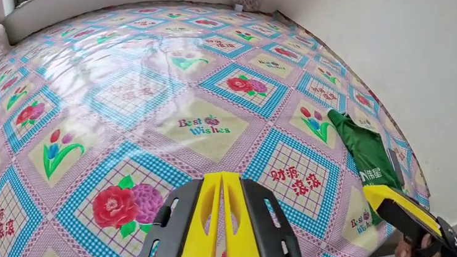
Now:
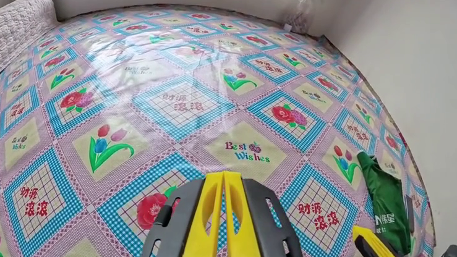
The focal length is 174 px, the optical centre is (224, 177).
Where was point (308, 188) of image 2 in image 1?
[278, 153]
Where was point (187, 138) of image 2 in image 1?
[137, 124]
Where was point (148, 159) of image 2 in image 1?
[99, 153]
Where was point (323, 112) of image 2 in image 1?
[284, 78]
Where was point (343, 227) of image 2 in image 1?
[327, 188]
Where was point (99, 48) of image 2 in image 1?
[48, 60]
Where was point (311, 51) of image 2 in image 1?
[265, 26]
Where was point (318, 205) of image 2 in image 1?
[294, 169]
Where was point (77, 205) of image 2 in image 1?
[38, 216]
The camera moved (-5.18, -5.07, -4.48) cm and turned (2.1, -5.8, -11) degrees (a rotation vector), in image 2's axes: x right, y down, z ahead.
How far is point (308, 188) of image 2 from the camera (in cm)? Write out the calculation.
Match in image 1: (278, 153)
Lens distortion: too large to triangulate
Depth by eye ~ 50.2 cm
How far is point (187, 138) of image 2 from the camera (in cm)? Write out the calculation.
Match in image 1: (137, 124)
Lens distortion: too large to triangulate
Depth by eye ~ 49.5 cm
